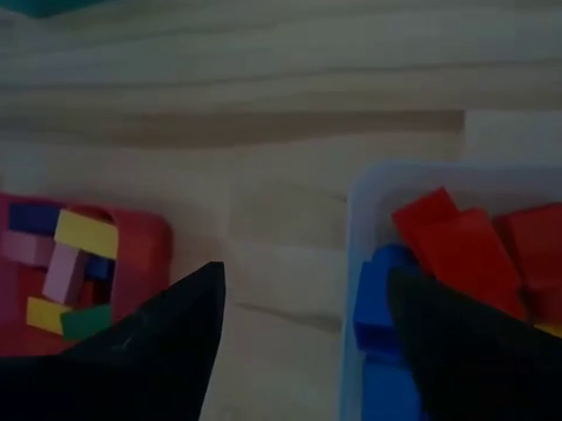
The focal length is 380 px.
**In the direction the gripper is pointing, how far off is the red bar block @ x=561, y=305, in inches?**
Approximately 2.3 in

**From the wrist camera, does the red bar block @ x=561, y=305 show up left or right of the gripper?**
Right

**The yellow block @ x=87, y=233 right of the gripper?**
No

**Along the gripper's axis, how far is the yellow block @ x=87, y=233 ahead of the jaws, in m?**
Approximately 0.154 m

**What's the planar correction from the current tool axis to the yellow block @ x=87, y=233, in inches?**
5.7 in left, then 2.2 in down

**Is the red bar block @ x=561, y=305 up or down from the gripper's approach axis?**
Down

